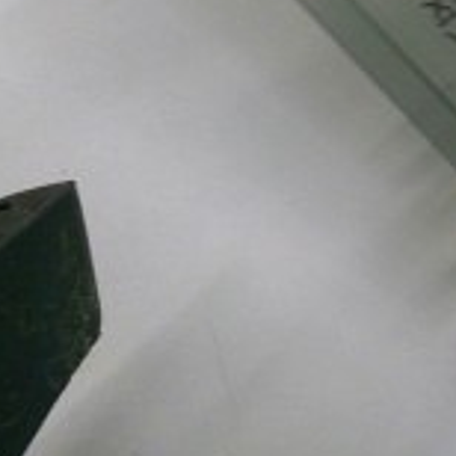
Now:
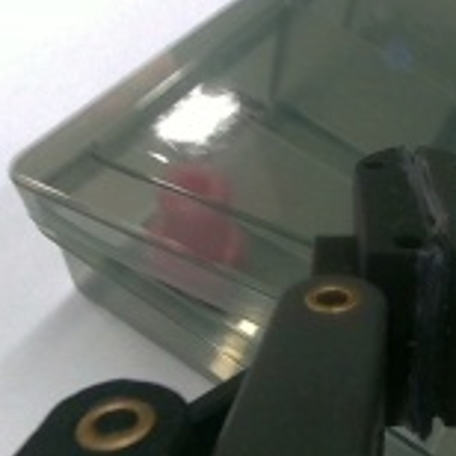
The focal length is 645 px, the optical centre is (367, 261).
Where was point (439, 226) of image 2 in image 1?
moved
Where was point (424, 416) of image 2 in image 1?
on the gripper
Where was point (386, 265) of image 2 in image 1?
moved
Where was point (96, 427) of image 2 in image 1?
on the gripper
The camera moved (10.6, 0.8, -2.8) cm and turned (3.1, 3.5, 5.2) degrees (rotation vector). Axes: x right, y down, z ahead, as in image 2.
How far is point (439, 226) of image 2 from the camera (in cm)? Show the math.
Same point in image 1: it moved, so can't triangulate
Estimated depth ≈ 9.4 cm
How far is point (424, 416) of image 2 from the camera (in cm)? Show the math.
Same point in image 1: it moves with the camera, so can't triangulate
Estimated depth ≈ 9.4 cm
